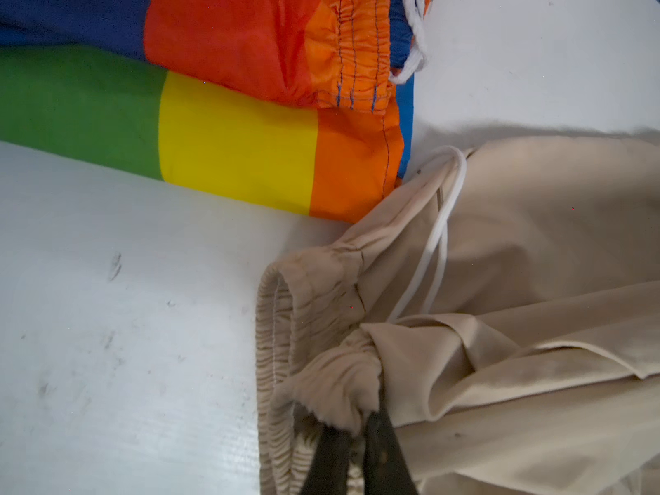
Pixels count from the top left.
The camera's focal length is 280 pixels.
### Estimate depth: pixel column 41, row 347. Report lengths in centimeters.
14.5 centimeters

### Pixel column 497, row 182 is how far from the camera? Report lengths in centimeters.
18.9 centimeters

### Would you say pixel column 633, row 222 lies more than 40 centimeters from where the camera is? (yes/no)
no

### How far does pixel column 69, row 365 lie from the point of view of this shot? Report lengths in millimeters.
147 millimeters

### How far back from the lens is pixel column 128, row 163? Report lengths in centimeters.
13.5 centimeters

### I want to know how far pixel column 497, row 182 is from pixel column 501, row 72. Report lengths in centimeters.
8.4 centimeters

